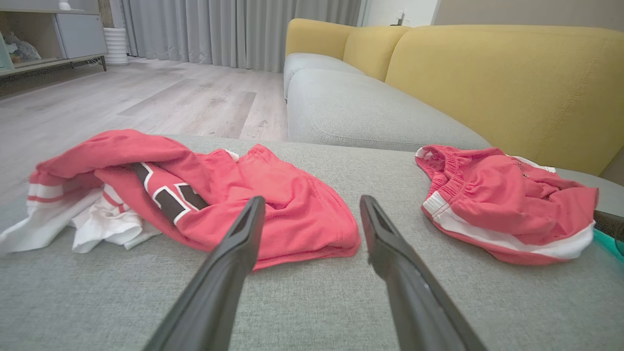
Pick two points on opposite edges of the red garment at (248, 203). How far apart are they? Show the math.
Actual size ≈ 22.3 cm
Edges: (70, 150), (359, 237)
Size in the image = √((359 - 70)² + (237 - 150)²) = 302 px
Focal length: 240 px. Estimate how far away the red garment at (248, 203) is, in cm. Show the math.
Distance = focal length × actual size / size in the image = 240 × 22.3 / 302 = 17.7 cm
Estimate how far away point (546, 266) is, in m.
0.211
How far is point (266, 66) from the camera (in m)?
3.342
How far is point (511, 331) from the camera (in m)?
0.160
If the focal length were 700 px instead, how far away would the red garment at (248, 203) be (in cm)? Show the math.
Distance = focal length × actual size / size in the image = 700 × 22.3 / 302 = 51.7 cm
